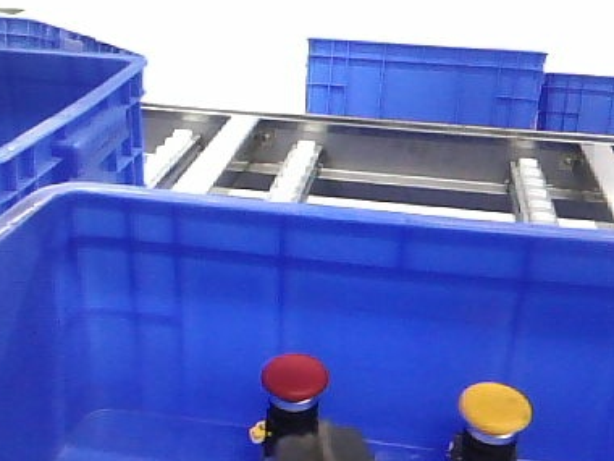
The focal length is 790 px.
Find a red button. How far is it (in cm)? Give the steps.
Location: (294, 377)
Opposite edges: (264, 384), (327, 369)
Apparent size = √((327 - 264)² + (384 - 369)²) = 65 px
True size ≈ 3.6 cm
Depth = focal length × true size / apparent size = 790 × 3.6 / 65 = 43.8 cm
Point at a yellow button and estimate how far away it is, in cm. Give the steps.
Location: (495, 406)
Opposite edges: (459, 409), (530, 409)
Apparent size = 530 - 459 = 71 px
True size ≈ 3.7 cm
Depth = focal length × true size / apparent size = 790 × 3.7 / 71 = 41.2 cm
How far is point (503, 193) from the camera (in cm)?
104.7
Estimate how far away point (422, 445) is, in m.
0.493
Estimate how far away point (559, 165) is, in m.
1.023
